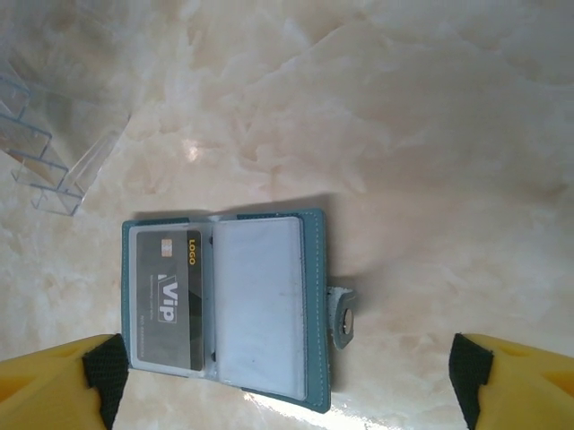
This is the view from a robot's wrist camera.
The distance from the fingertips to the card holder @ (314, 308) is 3.5 in.
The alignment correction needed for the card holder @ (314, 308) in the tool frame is 0.5 in right and 1.8 in down.
